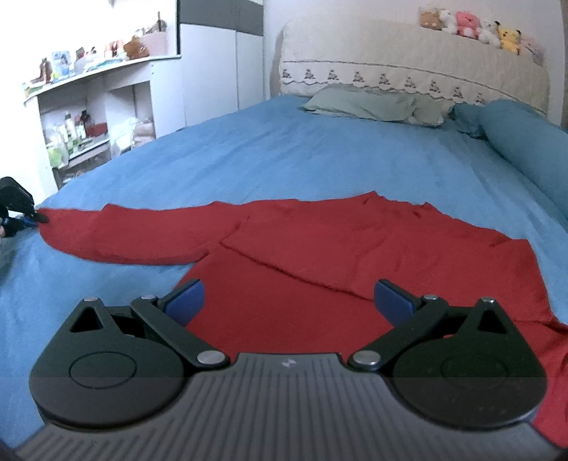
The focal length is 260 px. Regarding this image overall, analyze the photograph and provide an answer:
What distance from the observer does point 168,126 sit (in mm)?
1127

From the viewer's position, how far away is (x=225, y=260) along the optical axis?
0.29 m

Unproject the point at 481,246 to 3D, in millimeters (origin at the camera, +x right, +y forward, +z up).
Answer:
(275, 308, -19)

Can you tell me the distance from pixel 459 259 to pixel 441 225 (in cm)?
8.8

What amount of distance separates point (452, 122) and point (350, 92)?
0.62 m

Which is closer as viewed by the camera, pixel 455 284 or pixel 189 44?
pixel 455 284

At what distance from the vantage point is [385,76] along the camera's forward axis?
1.25 metres

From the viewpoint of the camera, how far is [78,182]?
0.49m

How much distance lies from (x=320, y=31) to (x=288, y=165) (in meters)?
1.23

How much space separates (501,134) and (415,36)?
84.5 centimetres

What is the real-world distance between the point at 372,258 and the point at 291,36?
5.046 ft

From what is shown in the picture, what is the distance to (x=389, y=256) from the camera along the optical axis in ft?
0.96

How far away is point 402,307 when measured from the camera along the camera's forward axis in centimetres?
10.0

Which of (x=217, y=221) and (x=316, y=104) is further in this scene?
(x=316, y=104)

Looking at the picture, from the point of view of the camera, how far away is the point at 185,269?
10.99 inches

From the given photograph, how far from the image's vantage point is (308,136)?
795 mm

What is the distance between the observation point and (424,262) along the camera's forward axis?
0.929ft

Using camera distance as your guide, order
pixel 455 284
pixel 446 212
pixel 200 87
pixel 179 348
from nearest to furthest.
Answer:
pixel 179 348
pixel 455 284
pixel 446 212
pixel 200 87

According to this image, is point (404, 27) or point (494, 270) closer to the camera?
point (494, 270)

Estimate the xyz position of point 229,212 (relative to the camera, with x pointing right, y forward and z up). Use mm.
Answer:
(-88, 378, 30)

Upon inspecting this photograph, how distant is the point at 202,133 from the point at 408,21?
4.545 feet

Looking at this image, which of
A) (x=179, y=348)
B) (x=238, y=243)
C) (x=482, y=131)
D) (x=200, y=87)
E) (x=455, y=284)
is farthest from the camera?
(x=200, y=87)

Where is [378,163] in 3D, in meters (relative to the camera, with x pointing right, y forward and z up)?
(0.212, 0.596, 0.168)
